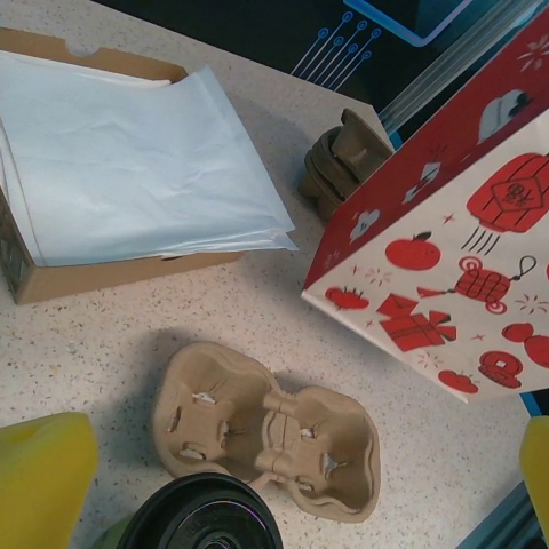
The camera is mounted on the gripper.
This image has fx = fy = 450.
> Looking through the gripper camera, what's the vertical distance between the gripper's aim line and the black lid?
down 123 mm
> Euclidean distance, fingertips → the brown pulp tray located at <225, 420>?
~299 mm
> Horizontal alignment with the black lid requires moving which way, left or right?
left
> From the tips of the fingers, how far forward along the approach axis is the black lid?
~69 mm
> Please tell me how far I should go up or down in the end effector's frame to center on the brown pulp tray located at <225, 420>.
down 205 mm
